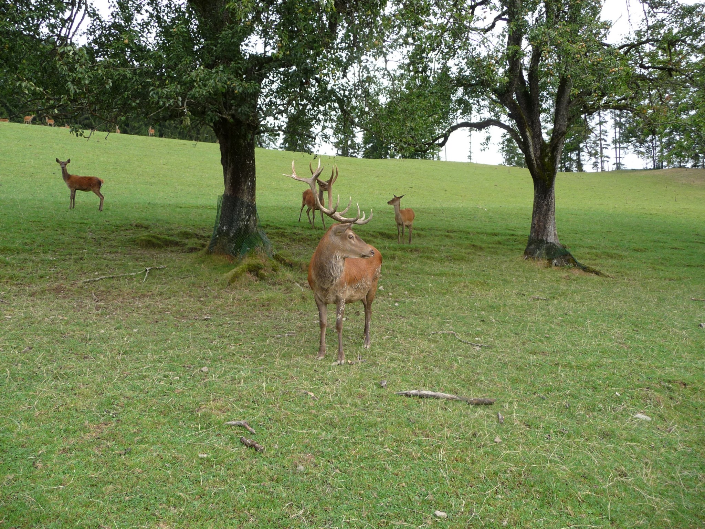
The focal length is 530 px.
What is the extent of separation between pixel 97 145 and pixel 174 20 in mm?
31067

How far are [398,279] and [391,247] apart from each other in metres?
3.93

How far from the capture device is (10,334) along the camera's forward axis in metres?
6.84

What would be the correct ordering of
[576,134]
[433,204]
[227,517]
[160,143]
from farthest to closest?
1. [160,143]
2. [433,204]
3. [576,134]
4. [227,517]

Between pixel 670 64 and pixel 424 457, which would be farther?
pixel 670 64

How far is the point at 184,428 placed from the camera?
4.64 meters

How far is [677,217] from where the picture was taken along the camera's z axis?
31219 millimetres

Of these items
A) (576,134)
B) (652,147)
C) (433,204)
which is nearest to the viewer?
(576,134)

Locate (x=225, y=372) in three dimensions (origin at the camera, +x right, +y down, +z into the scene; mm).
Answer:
(-1436, 1217, 6004)

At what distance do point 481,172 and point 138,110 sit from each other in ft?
144

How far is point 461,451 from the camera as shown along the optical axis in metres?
4.44

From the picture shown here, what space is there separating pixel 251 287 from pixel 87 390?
5.30 metres

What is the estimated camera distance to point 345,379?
5887 mm

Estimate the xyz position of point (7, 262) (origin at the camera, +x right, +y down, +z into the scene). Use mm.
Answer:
(-6975, -45, 10711)

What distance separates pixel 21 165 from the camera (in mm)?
27234

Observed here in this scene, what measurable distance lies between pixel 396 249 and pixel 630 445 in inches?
449

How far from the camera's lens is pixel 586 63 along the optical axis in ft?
37.7

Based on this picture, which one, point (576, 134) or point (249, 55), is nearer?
point (249, 55)

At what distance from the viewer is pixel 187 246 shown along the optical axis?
13.6 metres

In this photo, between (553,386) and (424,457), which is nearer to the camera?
(424,457)

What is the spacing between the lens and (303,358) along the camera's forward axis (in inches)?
259

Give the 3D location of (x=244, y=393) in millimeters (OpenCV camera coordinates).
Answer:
(-1093, 1310, 5391)

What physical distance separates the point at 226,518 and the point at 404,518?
3.94 feet
